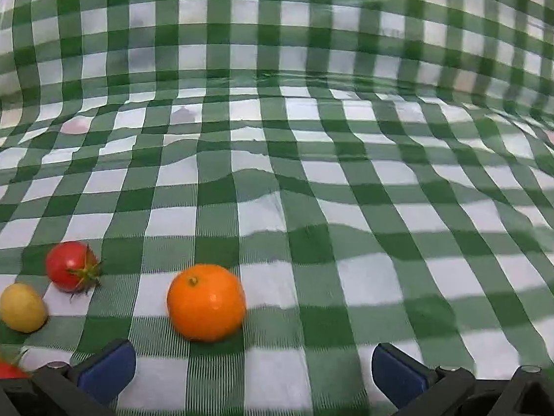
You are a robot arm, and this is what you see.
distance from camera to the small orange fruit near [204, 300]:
16.7cm
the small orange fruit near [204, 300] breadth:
3.7cm
